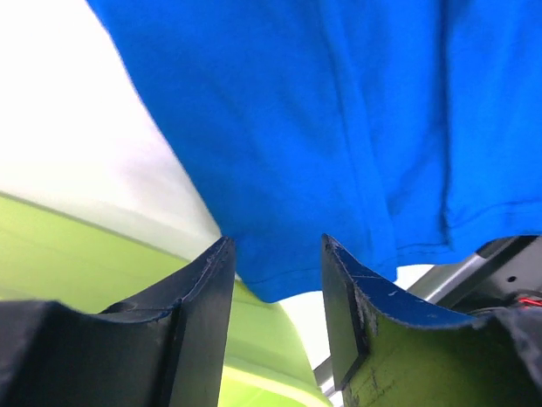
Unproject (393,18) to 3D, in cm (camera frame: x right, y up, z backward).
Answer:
(5.3, 8.1, -14.6)

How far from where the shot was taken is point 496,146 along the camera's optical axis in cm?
18.0

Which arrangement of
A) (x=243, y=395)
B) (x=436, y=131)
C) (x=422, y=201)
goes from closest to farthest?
(x=436, y=131) → (x=422, y=201) → (x=243, y=395)

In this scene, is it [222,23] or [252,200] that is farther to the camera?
[252,200]

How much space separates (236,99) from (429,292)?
7.69 inches

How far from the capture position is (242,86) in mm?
164

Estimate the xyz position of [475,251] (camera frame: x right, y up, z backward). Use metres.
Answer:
(0.138, -0.033, -0.227)

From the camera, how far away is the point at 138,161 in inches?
7.45

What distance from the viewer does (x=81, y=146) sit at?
0.605 feet

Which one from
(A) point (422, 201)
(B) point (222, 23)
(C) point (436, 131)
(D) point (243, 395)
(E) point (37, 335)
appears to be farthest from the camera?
(D) point (243, 395)

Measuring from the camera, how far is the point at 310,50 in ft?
0.504

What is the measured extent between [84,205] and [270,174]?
0.381 ft

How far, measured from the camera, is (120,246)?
0.210m

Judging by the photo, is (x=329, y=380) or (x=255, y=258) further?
(x=329, y=380)

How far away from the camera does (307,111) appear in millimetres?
170

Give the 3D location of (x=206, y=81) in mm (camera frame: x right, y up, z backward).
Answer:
(-31, 58, -162)

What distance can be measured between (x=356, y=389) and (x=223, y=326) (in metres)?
0.053

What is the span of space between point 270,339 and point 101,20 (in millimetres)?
188

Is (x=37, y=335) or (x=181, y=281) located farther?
(x=181, y=281)

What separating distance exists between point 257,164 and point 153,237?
3.47 inches

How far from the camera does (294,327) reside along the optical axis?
0.248 meters

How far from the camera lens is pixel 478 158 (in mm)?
183

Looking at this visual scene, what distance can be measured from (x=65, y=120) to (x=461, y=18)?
0.195m
